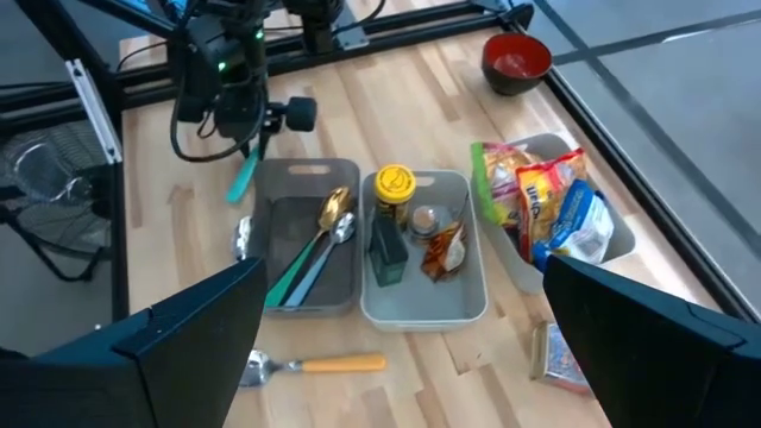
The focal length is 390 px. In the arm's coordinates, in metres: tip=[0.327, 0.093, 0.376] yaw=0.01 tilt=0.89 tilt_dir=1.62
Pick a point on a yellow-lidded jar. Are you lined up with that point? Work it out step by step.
Yellow-lidded jar: at (395, 177)
Going straight down, the gripper lands at: (403, 396)
Offset right in the picture ~ -0.004 m
Offset up in the picture ~ 0.226 m
Picture right, in the arm's axes = (cos(yaw), sin(yaw)) = (cos(0.01), sin(0.01)) = (1.000, 0.010)
Picture up, in the arm's axes = (-sin(yaw), cos(yaw)) = (-0.010, 1.000)
Move = offset right * picture right + offset up * picture up = -0.004 * (1.000, 0.010) + 0.226 * (-0.010, 1.000) = (-0.006, 0.226) m
Target = tip + move = (0.327, 0.093) + (-0.006, 0.226) = (0.321, 0.319) m
Length of the move = sqrt((-0.006)**2 + 0.226**2) = 0.226 m
Lined up (within 0.02 m)? 0.226 >= 0.02, so no
